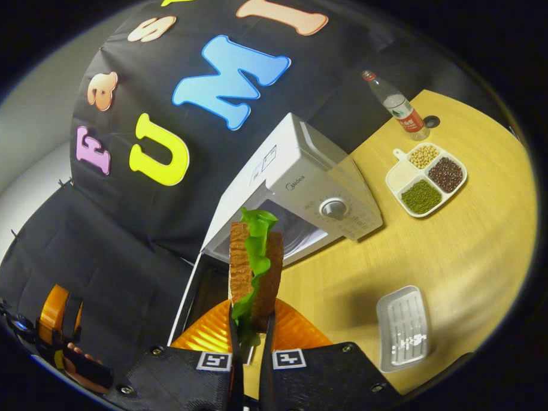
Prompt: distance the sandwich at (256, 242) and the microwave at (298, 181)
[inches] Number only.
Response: 7.1

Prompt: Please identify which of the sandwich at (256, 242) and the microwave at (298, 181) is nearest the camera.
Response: sandwich

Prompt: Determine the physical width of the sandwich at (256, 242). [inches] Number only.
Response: 1.2

